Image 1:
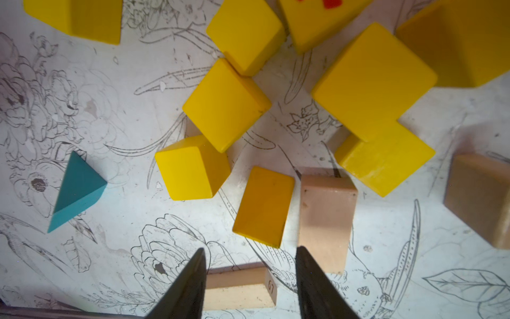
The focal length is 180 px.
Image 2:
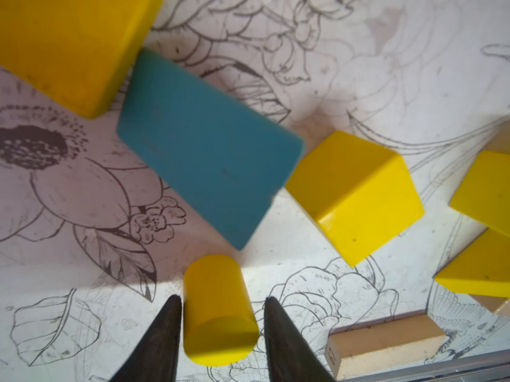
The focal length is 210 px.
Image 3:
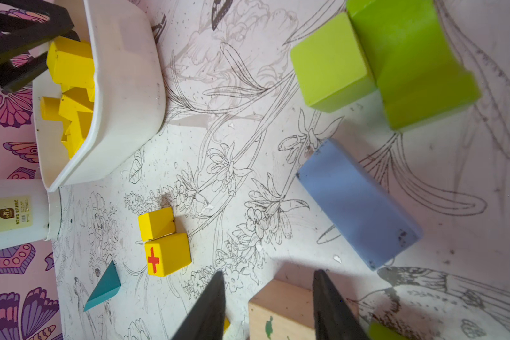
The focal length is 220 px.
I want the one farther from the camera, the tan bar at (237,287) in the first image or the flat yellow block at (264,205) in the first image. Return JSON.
{"result": "tan bar"}
